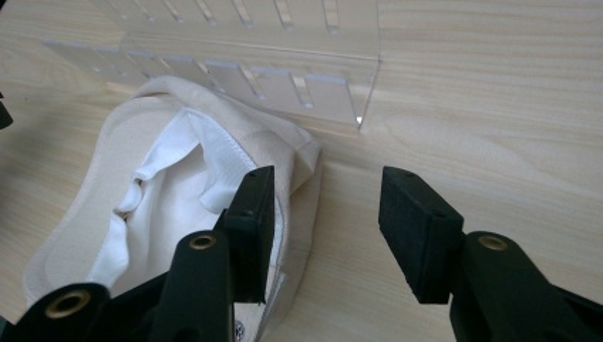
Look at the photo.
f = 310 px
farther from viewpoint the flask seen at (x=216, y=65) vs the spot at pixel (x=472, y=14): No flask in view.
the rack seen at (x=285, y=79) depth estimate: 200 mm.
